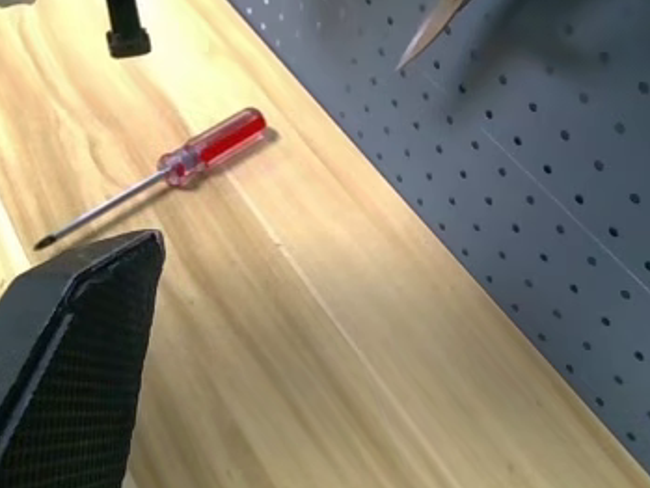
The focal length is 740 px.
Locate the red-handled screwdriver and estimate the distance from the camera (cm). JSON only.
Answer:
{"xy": [157, 176], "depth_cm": 48.9}

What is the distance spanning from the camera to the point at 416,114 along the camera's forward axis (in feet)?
1.587

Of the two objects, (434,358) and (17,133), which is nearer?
(434,358)

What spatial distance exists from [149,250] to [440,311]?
378mm

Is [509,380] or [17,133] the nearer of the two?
[509,380]

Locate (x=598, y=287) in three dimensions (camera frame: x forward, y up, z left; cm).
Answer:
(40.5, -2.4, -15.3)

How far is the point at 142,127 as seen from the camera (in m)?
0.530

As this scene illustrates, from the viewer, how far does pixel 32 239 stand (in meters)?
0.454

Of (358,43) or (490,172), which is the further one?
(358,43)

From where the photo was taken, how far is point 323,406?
410 mm

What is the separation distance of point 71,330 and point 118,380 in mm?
14

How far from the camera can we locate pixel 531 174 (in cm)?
41.3

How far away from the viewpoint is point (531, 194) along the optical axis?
0.419 m

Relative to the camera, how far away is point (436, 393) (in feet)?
1.396

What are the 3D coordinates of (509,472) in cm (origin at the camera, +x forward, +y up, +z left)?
(40.2, -12.4, -10.1)

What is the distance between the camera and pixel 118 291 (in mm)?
87

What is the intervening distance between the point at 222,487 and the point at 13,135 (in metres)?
0.289

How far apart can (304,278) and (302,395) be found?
8.0 centimetres
